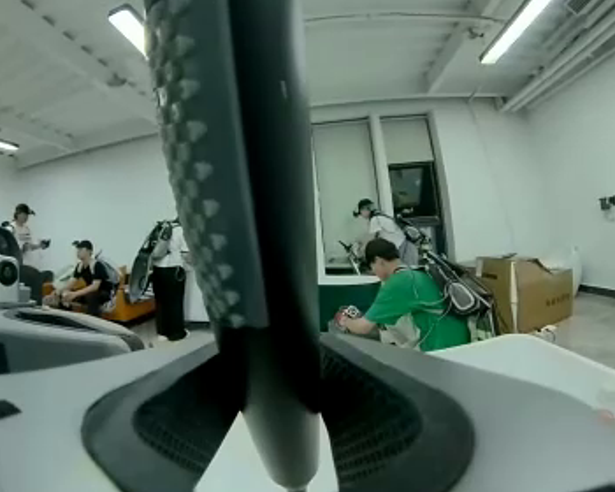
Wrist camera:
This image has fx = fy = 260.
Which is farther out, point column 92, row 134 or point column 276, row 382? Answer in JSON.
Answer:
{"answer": "point column 92, row 134"}
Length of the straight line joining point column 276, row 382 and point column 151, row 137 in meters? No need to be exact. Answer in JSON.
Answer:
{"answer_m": 4.5}
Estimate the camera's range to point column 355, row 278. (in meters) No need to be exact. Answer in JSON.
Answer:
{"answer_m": 3.1}
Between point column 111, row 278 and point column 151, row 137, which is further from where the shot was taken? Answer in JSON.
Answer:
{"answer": "point column 151, row 137"}
